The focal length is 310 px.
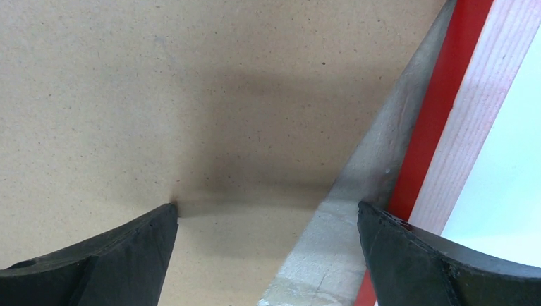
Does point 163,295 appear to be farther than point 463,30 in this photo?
Yes

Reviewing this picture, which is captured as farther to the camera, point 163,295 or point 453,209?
point 163,295

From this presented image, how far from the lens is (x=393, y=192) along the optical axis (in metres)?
0.143

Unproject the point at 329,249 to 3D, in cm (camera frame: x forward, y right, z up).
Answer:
(16.5, 3.2, -5.2)

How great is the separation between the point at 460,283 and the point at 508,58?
0.087m

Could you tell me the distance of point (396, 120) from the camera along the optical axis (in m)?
0.128

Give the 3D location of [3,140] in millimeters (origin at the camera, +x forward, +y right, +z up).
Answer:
(141, -124, 6)

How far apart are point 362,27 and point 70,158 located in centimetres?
14.1

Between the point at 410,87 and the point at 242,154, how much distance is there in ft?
0.246

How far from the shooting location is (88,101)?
0.129 meters

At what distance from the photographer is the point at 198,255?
17.2 cm

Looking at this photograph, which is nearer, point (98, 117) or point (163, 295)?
point (98, 117)

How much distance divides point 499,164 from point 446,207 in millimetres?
29

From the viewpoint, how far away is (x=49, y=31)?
116 millimetres

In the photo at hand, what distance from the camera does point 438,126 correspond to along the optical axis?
0.118m

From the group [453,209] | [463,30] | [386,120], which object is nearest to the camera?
[463,30]

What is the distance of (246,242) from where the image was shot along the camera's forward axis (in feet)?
0.543

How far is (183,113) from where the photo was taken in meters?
0.130

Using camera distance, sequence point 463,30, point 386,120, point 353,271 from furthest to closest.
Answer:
point 353,271, point 386,120, point 463,30

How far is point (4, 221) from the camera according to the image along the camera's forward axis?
166 mm

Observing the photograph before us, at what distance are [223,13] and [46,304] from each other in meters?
0.099

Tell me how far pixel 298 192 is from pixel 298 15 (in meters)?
0.078

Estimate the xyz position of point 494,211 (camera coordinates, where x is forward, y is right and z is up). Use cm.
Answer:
(14.8, 10.9, -2.8)
